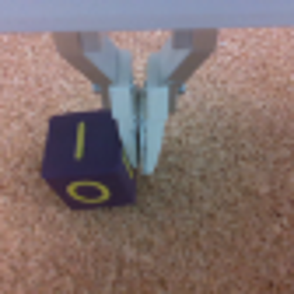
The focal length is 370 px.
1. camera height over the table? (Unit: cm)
The camera is at 17.8cm.
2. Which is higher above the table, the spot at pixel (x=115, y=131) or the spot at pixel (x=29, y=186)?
The spot at pixel (x=115, y=131) is higher.
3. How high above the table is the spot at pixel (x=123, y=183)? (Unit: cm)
Its height is 3.5cm.
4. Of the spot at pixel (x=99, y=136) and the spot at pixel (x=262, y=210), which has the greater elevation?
It's the spot at pixel (x=99, y=136).
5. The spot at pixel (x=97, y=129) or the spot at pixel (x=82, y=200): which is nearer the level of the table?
It's the spot at pixel (x=82, y=200).
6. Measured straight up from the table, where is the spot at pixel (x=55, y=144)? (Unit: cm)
It's 4.6cm up.
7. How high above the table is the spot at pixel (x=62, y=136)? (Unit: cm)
Its height is 4.6cm.
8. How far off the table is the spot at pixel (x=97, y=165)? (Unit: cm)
It's 4.8cm up.
